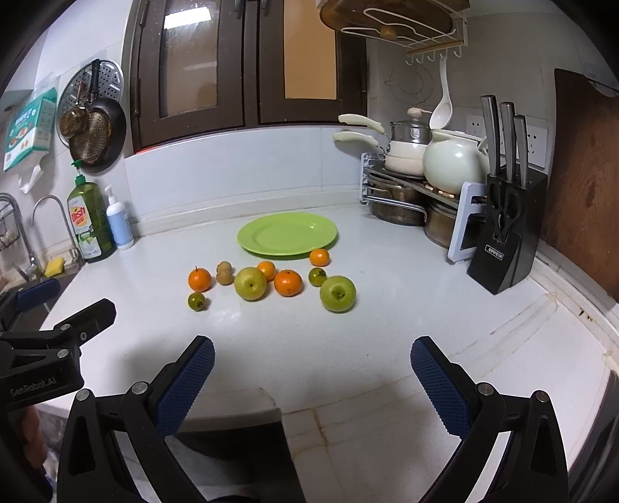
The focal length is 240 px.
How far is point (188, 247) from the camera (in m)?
0.52
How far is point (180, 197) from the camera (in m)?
0.59
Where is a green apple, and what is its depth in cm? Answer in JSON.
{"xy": [338, 292], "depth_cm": 31.2}
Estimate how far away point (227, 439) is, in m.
0.19
